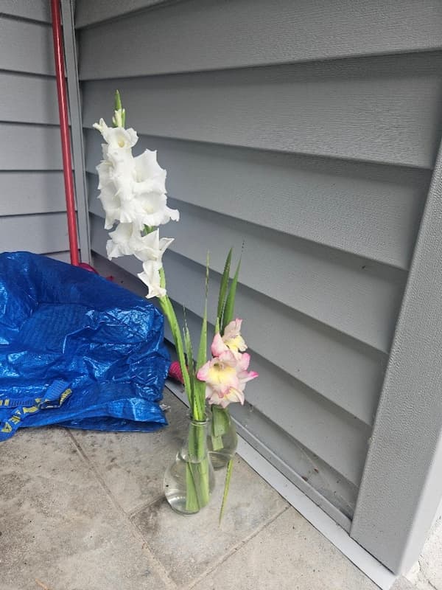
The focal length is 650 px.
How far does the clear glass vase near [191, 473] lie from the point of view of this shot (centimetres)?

142.8

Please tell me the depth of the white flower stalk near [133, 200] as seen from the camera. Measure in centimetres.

121.7

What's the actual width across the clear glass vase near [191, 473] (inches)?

4.2

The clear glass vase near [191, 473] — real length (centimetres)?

20.9

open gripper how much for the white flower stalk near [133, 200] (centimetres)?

11.6

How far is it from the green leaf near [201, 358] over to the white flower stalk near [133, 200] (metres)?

0.354

